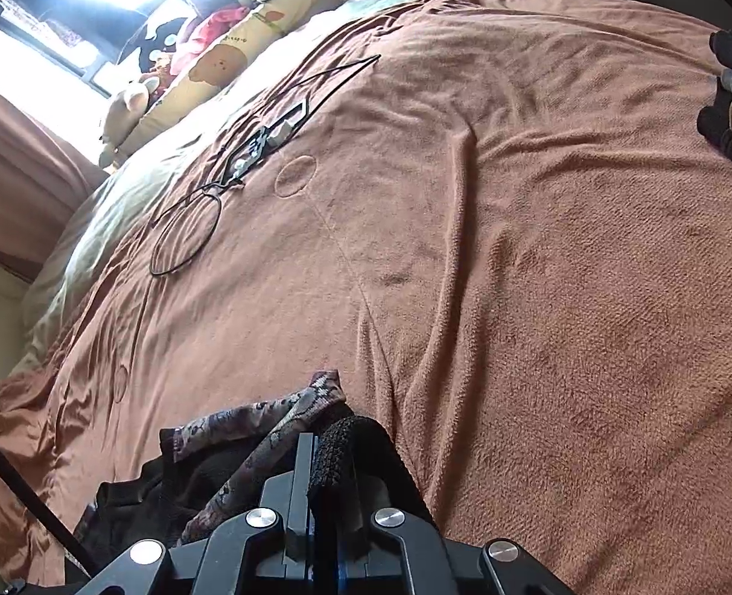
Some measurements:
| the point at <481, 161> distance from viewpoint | 26 centimetres. |
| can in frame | No. |
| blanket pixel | <538, 304> |
